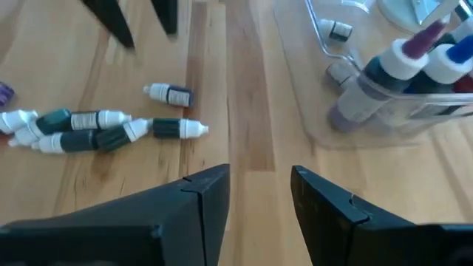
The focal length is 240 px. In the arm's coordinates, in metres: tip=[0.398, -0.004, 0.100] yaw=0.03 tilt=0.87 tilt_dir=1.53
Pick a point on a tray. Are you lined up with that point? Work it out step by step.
Tray: at (348, 118)
Going straight down, the gripper lands at: (242, 218)
Error right in the image ≈ 0.105 m
Error up in the image ≈ 0.095 m
Image right, in the arm's axes = (cos(yaw), sin(yaw)) = (cos(0.03), sin(0.03)) = (1.000, 0.030)
Image up, in the arm's axes = (-sin(yaw), cos(yaw)) = (-0.030, 1.000)
Move = error right × image right + error up × image up = 0.105 × (1.000, 0.030) + 0.095 × (-0.030, 1.000) = (0.102, 0.098) m
Goal = tip + move = (0.398, -0.004) + (0.102, 0.098) = (0.500, 0.094) m
Distance to move = √(0.102² + 0.098²) = 0.141 m
Lined up (within 0.02 m)? 0.141 ≥ 0.02, so no
